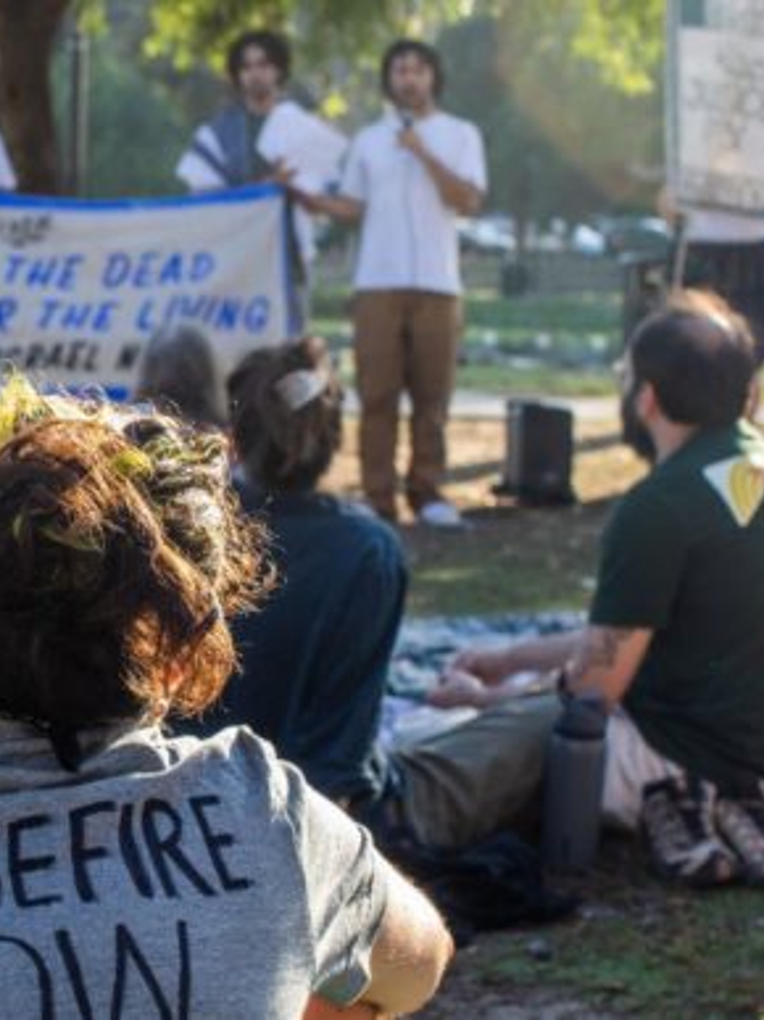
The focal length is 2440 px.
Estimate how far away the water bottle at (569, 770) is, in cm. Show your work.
Edge pixels: (580, 695), (566, 873)
Actual size ≈ 39.8 cm
Size in pixels = √((580 − 566)² + (873 − 695)²) = 179 px
Depth = focal length × actual size / size in pixels = 2440 × 39.8 / 179 = 542.5 cm
